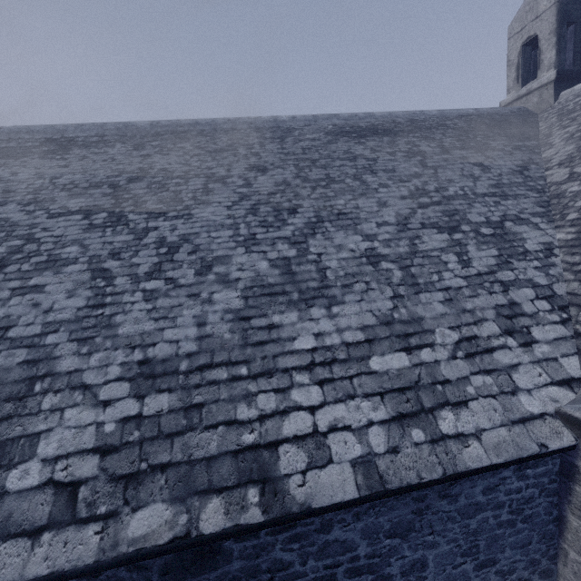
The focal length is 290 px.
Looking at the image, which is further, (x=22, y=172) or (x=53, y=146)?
(x=53, y=146)

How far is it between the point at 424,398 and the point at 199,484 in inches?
108

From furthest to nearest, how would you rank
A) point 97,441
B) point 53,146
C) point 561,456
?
point 53,146
point 561,456
point 97,441

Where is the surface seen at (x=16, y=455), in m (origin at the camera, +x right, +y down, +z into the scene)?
(-2.86, 1.72, 3.03)

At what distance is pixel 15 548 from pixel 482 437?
15.6ft

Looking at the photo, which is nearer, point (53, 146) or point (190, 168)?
point (190, 168)

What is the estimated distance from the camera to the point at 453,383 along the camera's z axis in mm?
3730

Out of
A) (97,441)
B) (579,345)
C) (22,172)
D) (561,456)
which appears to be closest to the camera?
(97,441)

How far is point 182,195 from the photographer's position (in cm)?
601

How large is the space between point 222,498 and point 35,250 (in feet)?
16.2

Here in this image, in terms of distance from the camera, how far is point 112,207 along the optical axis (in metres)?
5.70

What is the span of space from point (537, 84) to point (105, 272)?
13.5 m

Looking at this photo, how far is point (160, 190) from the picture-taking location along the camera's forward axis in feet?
20.1

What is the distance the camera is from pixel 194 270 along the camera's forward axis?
468 cm

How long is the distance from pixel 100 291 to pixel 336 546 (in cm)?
452

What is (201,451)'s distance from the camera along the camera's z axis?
3.13 m

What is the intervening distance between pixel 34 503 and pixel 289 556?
2595mm

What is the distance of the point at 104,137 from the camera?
762 cm

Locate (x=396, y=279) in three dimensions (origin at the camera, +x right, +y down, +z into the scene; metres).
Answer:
(1.74, -0.19, 4.77)

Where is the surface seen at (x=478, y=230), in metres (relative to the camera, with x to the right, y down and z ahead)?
(3.66, -1.17, 5.65)

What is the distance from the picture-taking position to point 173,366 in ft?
12.1

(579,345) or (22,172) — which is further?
(22,172)

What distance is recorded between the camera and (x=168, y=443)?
10.4 ft
